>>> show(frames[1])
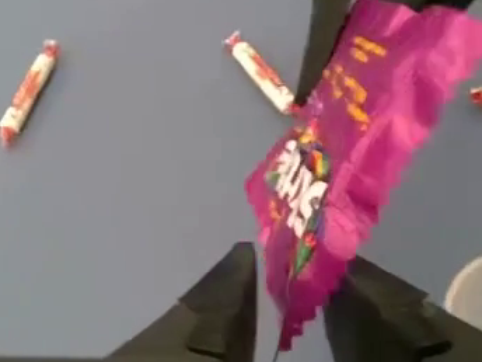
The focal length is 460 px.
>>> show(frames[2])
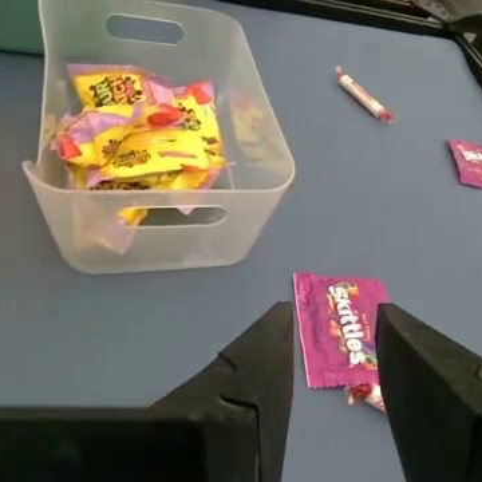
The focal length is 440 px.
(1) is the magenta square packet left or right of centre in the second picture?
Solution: Right
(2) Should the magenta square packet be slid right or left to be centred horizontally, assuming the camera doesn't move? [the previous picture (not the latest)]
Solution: Left
